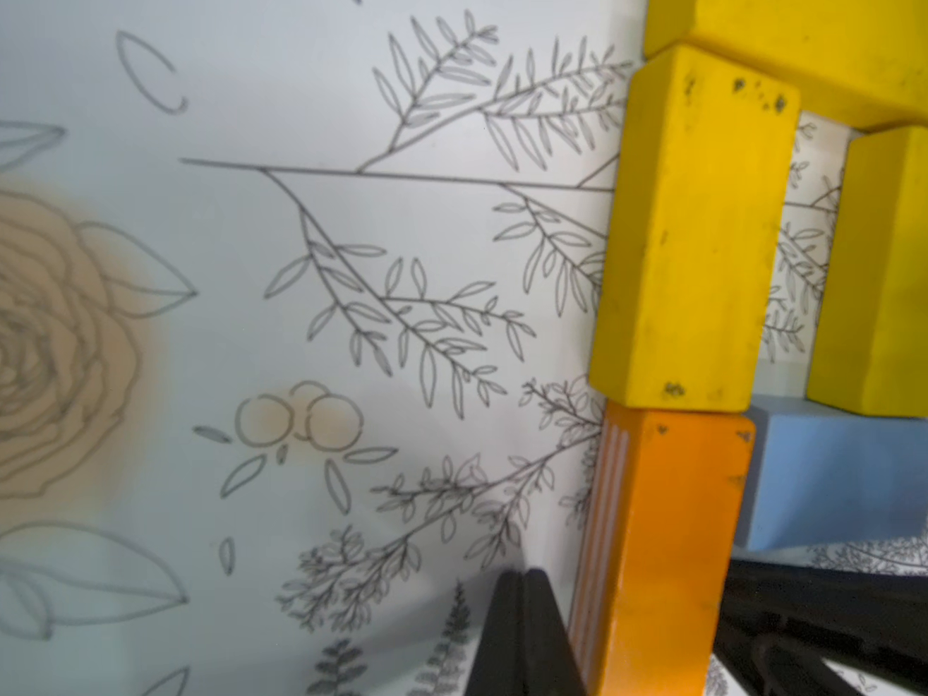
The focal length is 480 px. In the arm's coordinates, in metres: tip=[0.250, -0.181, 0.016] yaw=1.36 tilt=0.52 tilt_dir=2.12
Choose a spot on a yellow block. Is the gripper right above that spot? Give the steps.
Yellow block: pixel (690, 231)
Where the gripper would land: (511, 587)
Gap right in the picture ~ 0.028 m
Gap up in the picture ~ 0.066 m
Picture right, in the arm's axes = (cos(yaw), sin(yaw)) = (cos(1.36), sin(1.36)) = (0.209, 0.978)
Picture up, in the arm's axes = (-sin(yaw), cos(yaw)) = (-0.978, 0.209)
Move = gap right * picture right + gap up * picture up = 0.028 * (0.209, 0.978) + 0.066 * (-0.978, 0.209) = (-0.059, 0.041) m
New position = tip + move = (0.250, -0.181) + (-0.059, 0.041) = (0.191, -0.140) m
Distance to move = sqrt((-0.059)**2 + 0.041**2) = 0.072 m
Lined up (within 0.02 m)? 0.072 >= 0.02, so no
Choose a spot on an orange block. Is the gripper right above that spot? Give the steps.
Orange block: pixel (660, 562)
Where the gripper would land: (511, 587)
Gap right in the picture ~ 0.024 m
Gap up in the picture ~ 0.009 m
Picture right, in the arm's axes = (cos(yaw), sin(yaw)) = (cos(1.36), sin(1.36)) = (0.209, 0.978)
Picture up, in the arm's axes = (-sin(yaw), cos(yaw)) = (-0.978, 0.209)
Move = gap right * picture right + gap up * picture up = 0.024 * (0.209, 0.978) + 0.009 * (-0.978, 0.209) = (-0.004, 0.025) m
New position = tip + move = (0.250, -0.181) + (-0.004, 0.025) = (0.246, -0.156) m
Distance to move = sqrt((-0.004)**2 + 0.025**2) = 0.025 m
Lined up (within 0.02 m)? 0.025 >= 0.02, so no
